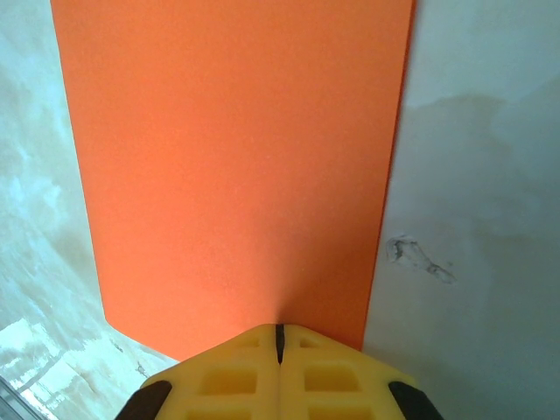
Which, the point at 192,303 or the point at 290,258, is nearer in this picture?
the point at 290,258

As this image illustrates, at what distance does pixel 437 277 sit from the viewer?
0.220 feet

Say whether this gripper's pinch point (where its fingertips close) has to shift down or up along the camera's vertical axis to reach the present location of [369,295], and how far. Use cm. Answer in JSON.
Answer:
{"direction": "up", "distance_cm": 1.7}

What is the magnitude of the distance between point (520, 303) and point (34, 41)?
0.482 ft

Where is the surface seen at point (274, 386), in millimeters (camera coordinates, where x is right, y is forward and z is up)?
(-1, 63, -31)

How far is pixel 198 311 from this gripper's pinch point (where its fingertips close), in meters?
0.030

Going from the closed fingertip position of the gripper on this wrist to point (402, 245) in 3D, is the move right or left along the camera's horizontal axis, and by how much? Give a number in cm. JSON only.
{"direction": "right", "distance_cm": 2.4}

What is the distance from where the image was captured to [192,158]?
88mm

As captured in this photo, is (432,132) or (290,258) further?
(290,258)

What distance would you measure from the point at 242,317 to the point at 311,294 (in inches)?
1.00

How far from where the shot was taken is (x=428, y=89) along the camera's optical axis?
0.189 feet

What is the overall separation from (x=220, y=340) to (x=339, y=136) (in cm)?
7.4

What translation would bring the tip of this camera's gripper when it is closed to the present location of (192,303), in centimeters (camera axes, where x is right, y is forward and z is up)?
(-2.8, 1.5, 0.7)

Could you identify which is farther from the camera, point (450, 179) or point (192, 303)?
point (192, 303)

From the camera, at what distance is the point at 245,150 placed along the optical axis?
0.260 ft

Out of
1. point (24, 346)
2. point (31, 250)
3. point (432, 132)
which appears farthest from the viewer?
point (24, 346)

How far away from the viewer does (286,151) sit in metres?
0.074

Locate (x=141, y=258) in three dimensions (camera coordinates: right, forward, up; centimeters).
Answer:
(-4.6, 11.4, -1.5)

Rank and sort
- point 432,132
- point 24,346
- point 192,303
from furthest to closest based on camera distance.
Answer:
point 24,346 → point 192,303 → point 432,132

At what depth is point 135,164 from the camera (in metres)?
0.100

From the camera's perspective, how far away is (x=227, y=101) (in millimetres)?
77

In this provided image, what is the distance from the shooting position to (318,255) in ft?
0.257

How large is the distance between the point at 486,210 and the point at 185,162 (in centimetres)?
6.9

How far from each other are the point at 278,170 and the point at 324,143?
0.49 inches

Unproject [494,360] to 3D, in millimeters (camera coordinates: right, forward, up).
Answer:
(42, 67, -29)

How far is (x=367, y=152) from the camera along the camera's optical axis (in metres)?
0.066

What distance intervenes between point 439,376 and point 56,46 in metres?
0.136
